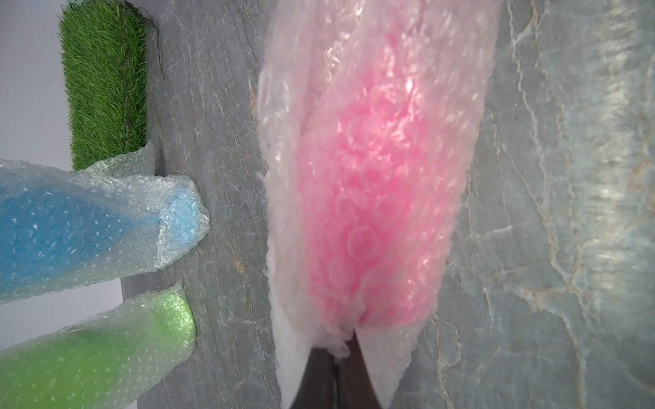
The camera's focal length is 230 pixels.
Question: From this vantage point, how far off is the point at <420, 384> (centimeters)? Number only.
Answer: 17.1

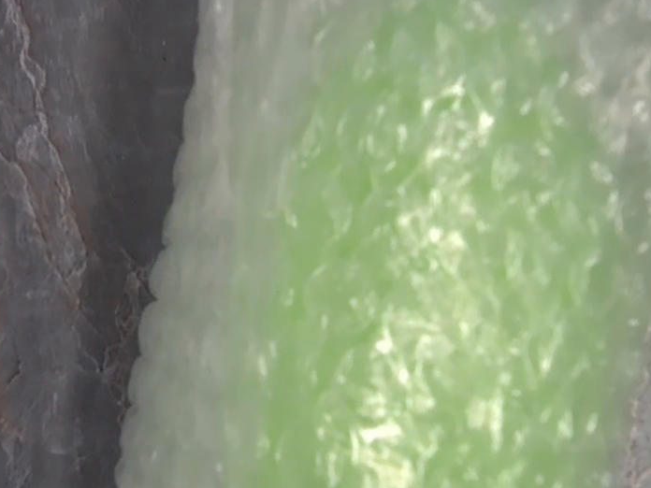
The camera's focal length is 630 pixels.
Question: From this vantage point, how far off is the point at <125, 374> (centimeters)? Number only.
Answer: 17.3

